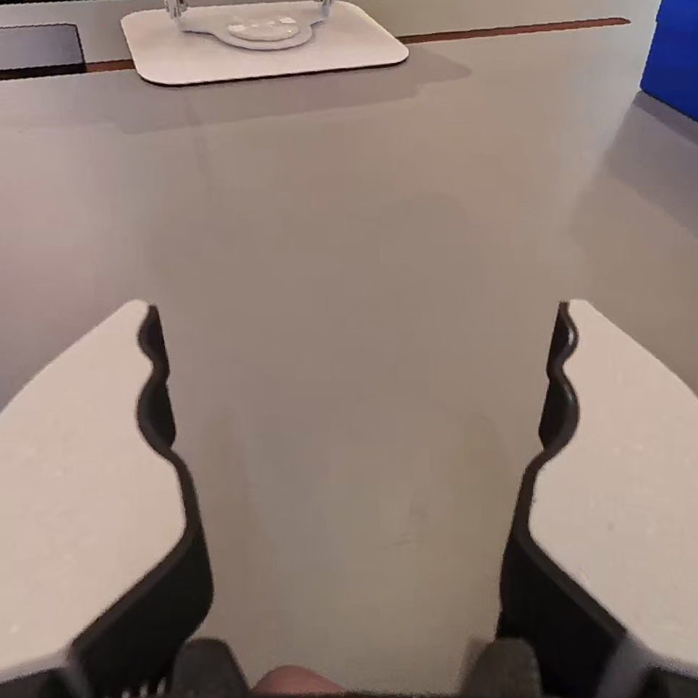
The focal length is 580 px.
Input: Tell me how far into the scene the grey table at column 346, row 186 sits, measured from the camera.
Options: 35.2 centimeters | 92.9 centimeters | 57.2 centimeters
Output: 35.2 centimeters
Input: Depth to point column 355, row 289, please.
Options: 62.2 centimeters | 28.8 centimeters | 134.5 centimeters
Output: 28.8 centimeters
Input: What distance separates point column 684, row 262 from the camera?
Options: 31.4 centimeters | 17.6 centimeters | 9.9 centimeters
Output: 31.4 centimeters
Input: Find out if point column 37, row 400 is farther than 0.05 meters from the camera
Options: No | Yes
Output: Yes
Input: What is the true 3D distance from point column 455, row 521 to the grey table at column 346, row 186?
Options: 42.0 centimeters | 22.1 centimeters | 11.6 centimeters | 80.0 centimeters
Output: 22.1 centimeters
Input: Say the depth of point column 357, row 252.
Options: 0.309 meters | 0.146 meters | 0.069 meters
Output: 0.309 meters
